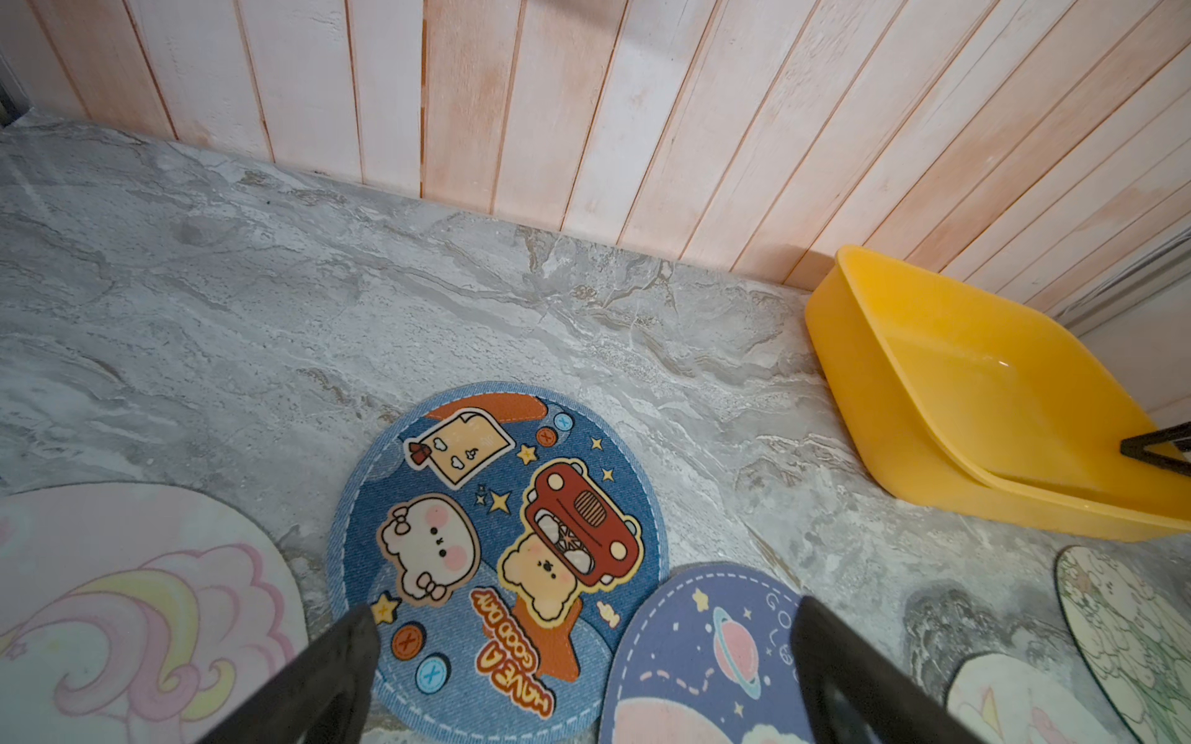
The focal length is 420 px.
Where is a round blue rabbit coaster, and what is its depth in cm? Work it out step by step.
Pixel: (498, 533)
Edge pixels: (344, 492), (624, 628)
Span in pixels = √((624 - 344)² + (628 - 492)²) = 311 px
True span ≈ 15.9 cm
Depth = focal length × true span / span in pixels = 420 × 15.9 / 311 = 21.5 cm
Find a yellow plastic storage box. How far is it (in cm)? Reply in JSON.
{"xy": [990, 420], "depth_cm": 44.1}
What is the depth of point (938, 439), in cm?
28.3
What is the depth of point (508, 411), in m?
0.27
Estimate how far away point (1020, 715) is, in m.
0.26
